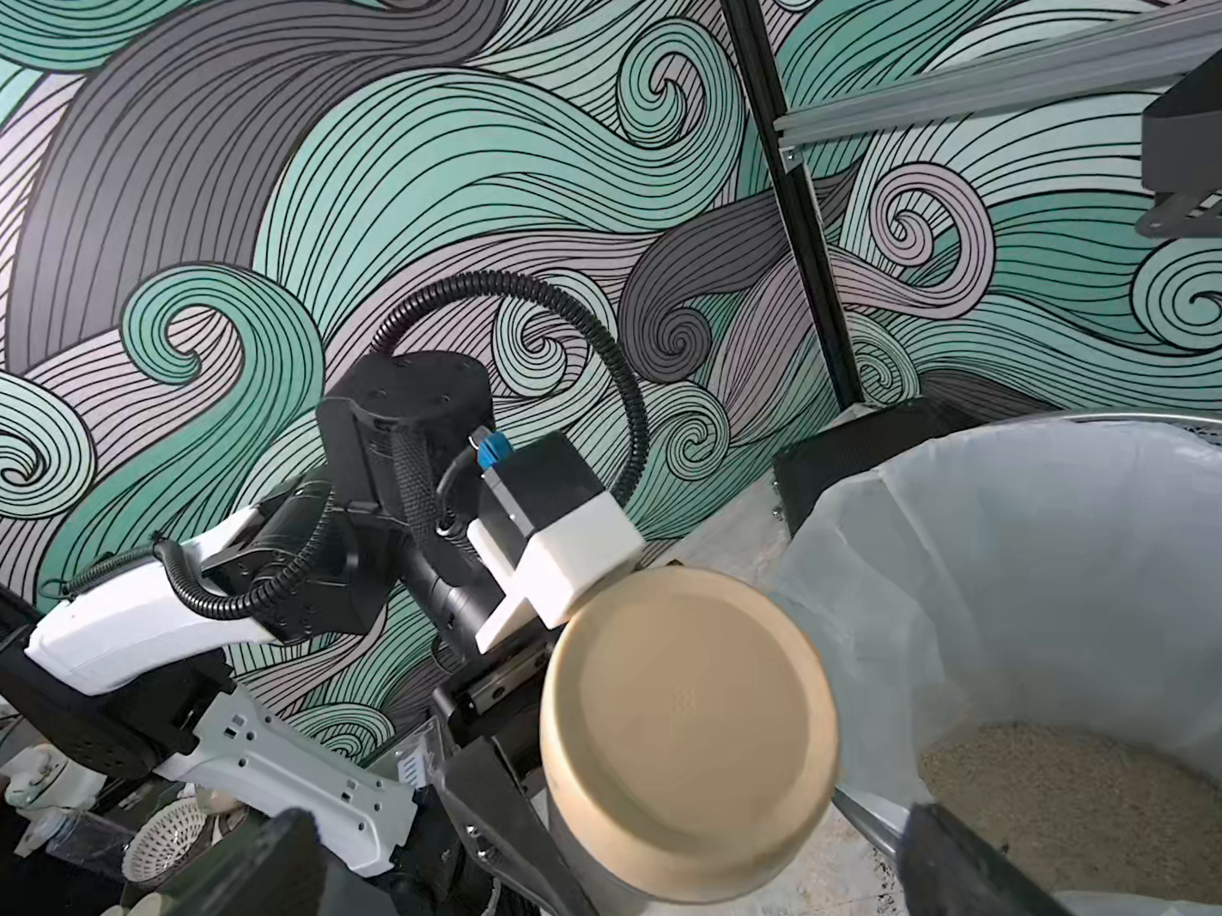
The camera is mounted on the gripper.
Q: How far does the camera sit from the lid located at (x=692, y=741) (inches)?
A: 5.7
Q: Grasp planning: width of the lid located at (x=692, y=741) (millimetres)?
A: 78
